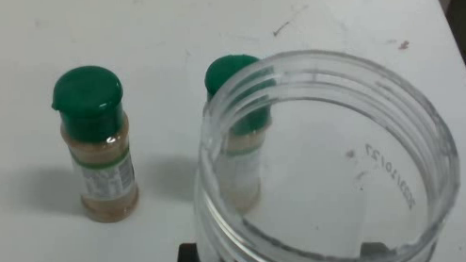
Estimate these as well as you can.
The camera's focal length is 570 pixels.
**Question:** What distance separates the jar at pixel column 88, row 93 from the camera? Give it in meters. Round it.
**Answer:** 0.30 meters

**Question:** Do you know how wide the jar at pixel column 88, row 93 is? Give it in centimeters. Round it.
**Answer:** 3 centimeters

